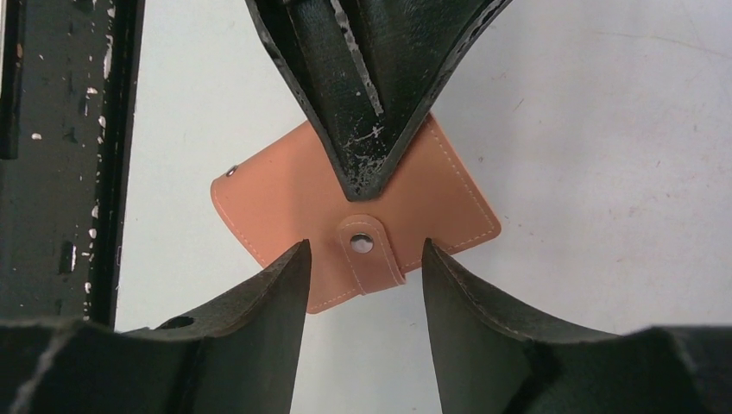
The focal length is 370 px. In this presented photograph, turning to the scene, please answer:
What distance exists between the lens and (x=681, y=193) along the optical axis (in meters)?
0.391

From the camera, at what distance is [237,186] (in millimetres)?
157

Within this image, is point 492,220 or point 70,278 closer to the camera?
point 492,220

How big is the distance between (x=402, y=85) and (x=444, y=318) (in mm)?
70

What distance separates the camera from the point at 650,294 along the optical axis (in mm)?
392

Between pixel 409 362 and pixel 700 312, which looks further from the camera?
pixel 700 312

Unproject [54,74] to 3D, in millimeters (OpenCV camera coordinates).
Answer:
(-177, -75, 207)

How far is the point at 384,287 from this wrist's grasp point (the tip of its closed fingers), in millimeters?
27

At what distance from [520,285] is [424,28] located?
0.286 m

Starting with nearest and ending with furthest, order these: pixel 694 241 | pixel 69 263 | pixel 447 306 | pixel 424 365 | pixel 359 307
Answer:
pixel 447 306, pixel 69 263, pixel 359 307, pixel 424 365, pixel 694 241

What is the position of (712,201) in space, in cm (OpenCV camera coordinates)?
(38.1, -0.6, 40.8)

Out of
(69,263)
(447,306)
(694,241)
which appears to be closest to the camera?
(447,306)

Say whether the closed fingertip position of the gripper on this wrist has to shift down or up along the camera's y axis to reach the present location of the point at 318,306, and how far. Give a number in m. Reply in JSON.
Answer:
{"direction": "down", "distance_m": 0.030}

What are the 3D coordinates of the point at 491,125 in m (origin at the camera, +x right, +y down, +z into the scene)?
(0.100, -0.067, 0.305)

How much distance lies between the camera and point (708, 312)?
1.408 feet

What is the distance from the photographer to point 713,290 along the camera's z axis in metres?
0.428

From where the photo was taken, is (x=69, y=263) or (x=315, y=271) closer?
(x=315, y=271)

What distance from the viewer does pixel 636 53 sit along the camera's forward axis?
34.7 cm

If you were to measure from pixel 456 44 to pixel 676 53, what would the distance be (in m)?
0.400

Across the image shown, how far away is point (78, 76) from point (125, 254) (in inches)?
4.21

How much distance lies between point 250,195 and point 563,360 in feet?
0.449

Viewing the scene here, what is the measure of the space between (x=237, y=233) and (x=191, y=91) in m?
0.118

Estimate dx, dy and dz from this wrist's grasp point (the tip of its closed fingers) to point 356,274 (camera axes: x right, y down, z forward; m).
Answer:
(-0.004, 0.013, 0.016)

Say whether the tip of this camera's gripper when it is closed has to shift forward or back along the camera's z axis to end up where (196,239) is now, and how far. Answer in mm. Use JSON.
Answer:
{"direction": "forward", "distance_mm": 93}

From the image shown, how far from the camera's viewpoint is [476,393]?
7.6 cm

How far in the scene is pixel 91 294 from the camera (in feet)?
0.739

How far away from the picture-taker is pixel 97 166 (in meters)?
0.219
